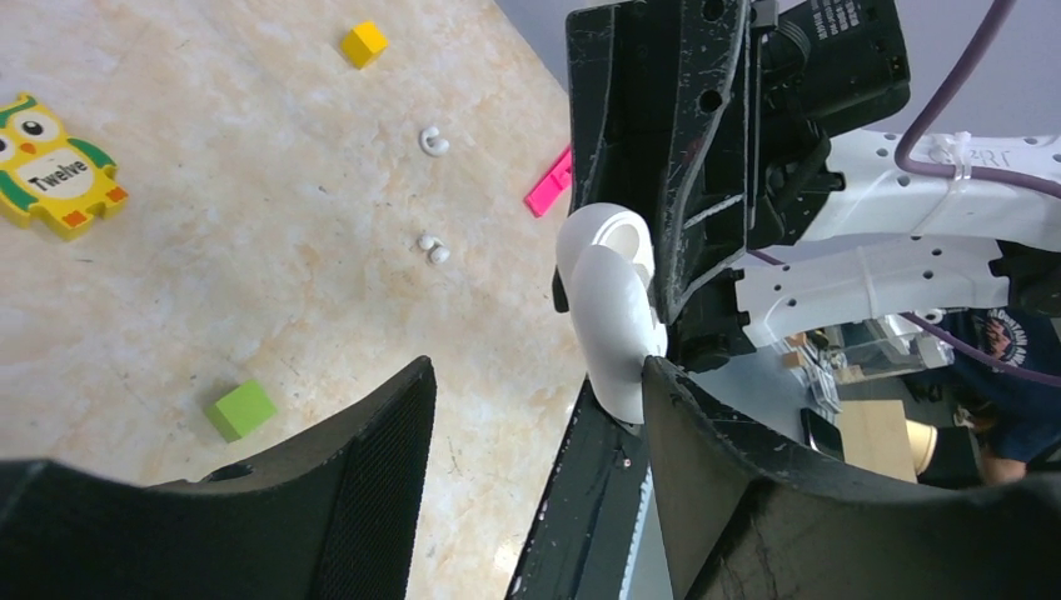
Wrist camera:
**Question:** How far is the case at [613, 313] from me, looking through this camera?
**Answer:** 0.139 m

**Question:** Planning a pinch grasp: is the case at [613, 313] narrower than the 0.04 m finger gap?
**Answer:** Yep

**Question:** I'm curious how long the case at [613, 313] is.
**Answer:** 0.066 m

